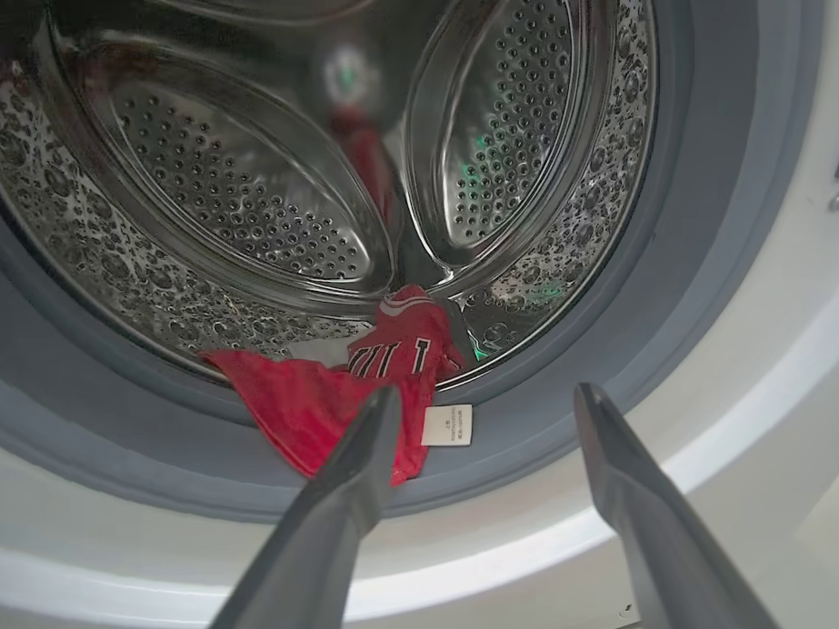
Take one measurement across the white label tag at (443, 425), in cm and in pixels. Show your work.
True size ≈ 2.7 cm
Edge pixels: (424, 425), (471, 425)
Size in pixels = 471 − 424 = 47 px
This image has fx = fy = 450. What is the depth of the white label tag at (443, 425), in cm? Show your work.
Depth = focal length × true size ÷ size in pixels = 450 × 2.7 ÷ 47 = 25.9 cm
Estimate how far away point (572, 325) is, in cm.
25.6
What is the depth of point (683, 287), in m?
0.191
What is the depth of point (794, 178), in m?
0.168
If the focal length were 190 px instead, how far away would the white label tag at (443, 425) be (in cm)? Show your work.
Depth = focal length × true size ÷ size in pixels = 190 × 2.7 ÷ 47 = 10.9 cm
